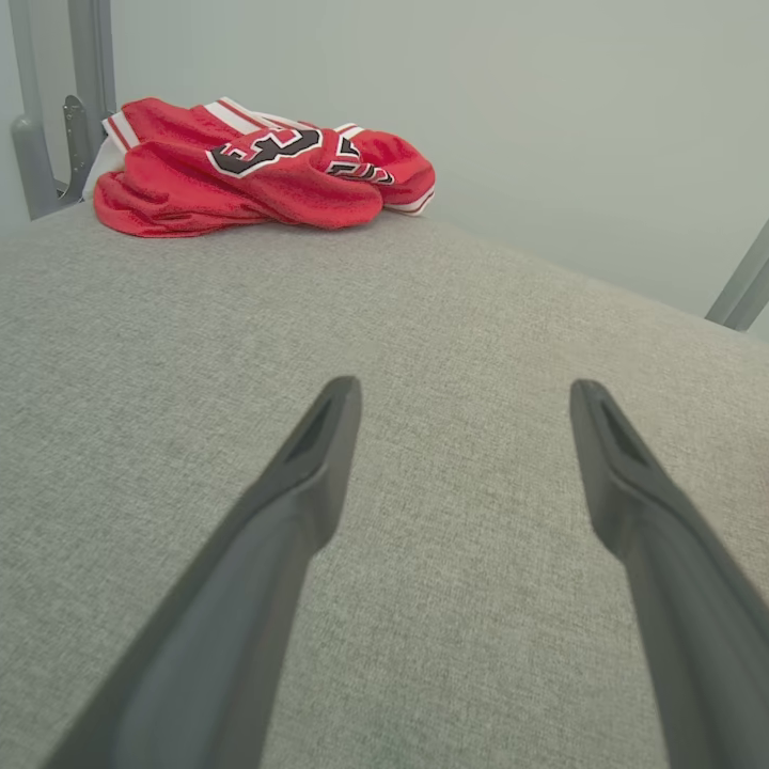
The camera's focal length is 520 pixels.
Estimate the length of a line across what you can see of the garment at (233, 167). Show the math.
Physical span: about 26.5 cm
Endpoints: (94, 167), (432, 167)
Span in the image = 432 - 94 = 338 px
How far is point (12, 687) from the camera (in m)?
0.146
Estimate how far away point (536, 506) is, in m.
0.232
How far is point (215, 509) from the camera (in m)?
0.198
